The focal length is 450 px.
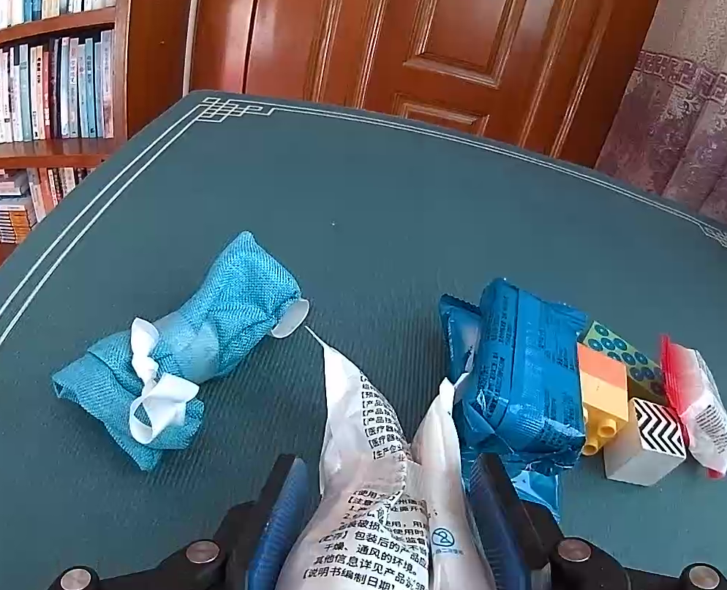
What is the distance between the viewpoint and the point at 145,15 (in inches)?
21.85

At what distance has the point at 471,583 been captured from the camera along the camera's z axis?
0.243 feet

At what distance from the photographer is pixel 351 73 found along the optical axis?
0.779 m

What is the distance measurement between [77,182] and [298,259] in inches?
29.96

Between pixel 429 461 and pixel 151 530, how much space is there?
0.360ft

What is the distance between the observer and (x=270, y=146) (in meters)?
0.377

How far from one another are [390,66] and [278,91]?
0.716 ft

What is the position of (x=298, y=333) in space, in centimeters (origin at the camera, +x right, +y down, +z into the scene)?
(-3.2, 1.9, 21.9)

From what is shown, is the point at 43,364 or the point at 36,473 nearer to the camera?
the point at 36,473

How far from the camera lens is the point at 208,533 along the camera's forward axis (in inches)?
5.38

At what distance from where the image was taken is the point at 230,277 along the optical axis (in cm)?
17.8

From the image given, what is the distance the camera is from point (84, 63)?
0.619m

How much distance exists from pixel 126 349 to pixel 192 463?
0.051 meters

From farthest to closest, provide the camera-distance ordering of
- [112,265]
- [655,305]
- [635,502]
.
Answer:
[655,305]
[112,265]
[635,502]

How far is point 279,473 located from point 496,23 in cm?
86.2

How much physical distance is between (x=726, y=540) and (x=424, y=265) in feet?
0.807

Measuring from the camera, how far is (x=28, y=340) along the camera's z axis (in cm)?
18.3

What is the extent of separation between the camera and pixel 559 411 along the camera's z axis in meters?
0.149

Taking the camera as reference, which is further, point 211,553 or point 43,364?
point 43,364

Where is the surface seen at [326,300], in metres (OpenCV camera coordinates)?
(-0.020, 0.003, 0.240)

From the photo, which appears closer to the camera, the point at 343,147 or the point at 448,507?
the point at 448,507

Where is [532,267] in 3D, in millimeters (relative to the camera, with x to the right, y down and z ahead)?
(119, -21, 304)

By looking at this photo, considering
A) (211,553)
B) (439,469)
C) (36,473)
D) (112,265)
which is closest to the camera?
(211,553)
